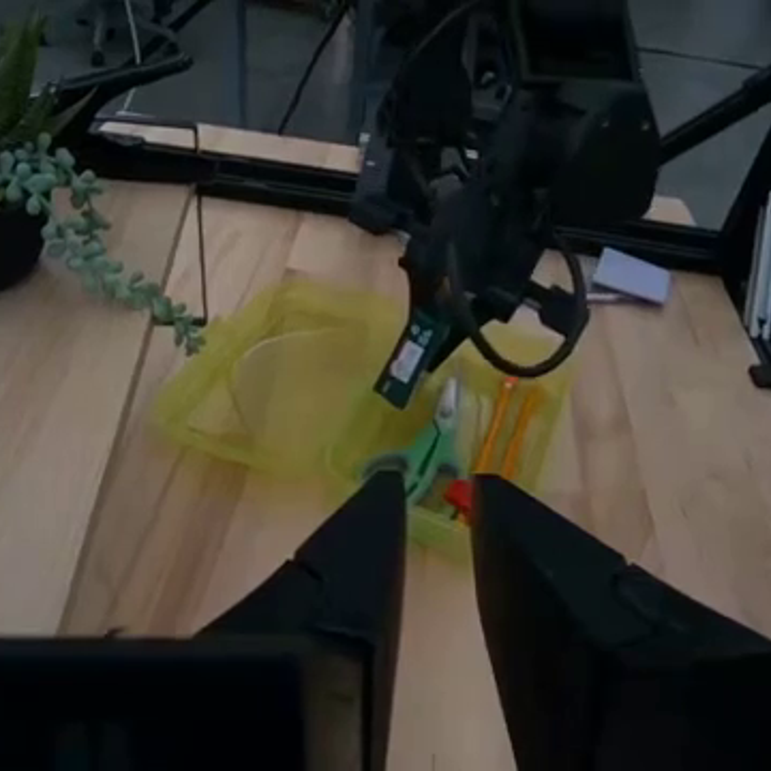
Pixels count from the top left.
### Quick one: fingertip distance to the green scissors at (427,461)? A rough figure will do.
41 cm away.

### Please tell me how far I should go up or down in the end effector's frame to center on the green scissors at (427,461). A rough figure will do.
It's 17 cm down in the gripper's frame.

